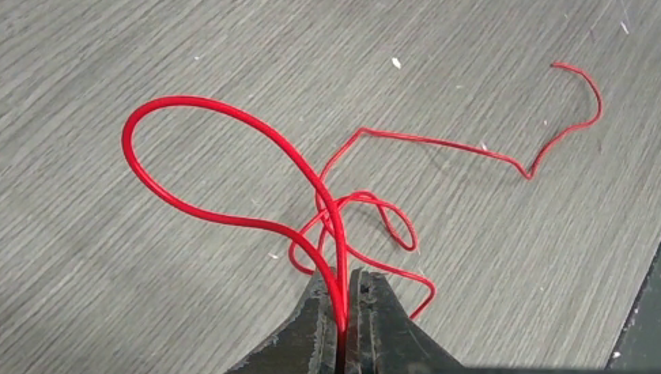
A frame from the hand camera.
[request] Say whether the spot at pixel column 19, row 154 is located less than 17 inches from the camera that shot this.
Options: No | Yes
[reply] Yes
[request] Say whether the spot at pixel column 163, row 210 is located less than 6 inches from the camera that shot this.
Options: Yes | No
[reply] No
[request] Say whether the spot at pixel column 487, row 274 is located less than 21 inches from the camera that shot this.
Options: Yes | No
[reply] Yes
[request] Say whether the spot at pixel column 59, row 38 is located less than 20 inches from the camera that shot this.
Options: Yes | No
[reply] Yes
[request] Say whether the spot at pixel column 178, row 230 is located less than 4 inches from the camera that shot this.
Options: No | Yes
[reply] No
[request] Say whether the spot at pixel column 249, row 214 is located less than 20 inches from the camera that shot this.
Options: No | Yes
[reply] Yes
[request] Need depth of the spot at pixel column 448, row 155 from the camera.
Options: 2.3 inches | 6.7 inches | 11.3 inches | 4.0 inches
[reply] 11.3 inches
